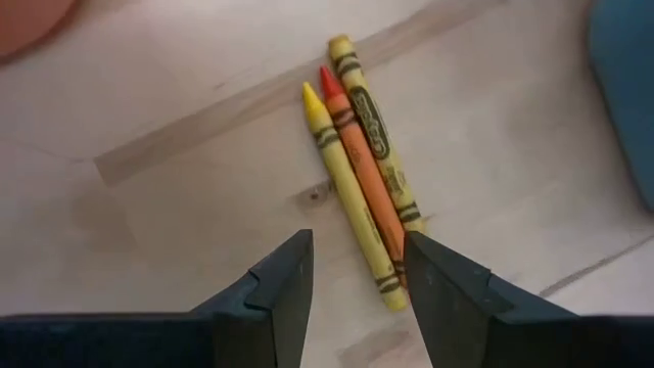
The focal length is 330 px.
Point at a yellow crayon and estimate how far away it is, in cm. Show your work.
Position in the image: (321, 126)
Edges: (303, 84), (400, 308)
Size in pixels = sqrt((400 - 303)**2 + (308 - 84)**2) = 244 px
Physical size ~ 9.4 cm
Distance = focal length * physical size / size in pixels = 330 * 9.4 / 244 = 12.7 cm
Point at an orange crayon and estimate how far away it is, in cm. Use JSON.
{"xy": [364, 165], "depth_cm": 12.5}
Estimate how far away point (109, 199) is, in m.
0.120
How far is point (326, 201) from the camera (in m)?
0.130
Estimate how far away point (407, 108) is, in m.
0.133
